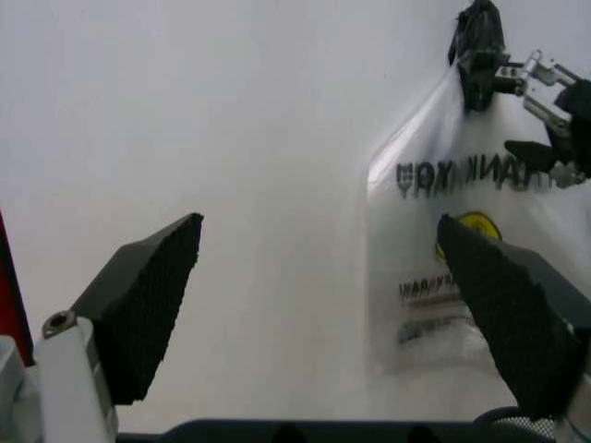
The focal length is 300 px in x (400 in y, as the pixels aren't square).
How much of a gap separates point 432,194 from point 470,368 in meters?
0.265

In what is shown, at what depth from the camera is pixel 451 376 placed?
546 millimetres

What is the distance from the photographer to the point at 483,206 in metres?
0.464

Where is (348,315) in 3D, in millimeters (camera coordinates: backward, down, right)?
(-530, 120, 95)

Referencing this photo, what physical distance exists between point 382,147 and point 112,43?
43.7 cm

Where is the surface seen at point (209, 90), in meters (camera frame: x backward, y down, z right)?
(-0.464, -0.157, -0.134)

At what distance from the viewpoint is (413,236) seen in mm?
462

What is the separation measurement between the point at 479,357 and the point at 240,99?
1.669 feet

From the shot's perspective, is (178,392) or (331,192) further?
(178,392)

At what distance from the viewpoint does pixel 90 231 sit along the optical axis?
0.523 meters

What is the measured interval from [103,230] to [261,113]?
0.320m

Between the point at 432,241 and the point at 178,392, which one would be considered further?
the point at 178,392

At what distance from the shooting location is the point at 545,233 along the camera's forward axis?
0.414m

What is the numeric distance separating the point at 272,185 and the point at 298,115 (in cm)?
9.3

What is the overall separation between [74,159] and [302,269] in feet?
1.346

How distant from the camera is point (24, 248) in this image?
537mm

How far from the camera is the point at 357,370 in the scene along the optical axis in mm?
553

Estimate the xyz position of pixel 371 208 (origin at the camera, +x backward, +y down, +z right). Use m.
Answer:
(-0.455, -0.019, 0.117)

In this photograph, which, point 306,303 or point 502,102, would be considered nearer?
point 502,102

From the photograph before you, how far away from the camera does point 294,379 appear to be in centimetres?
56.4

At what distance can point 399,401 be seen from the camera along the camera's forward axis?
56.3 centimetres
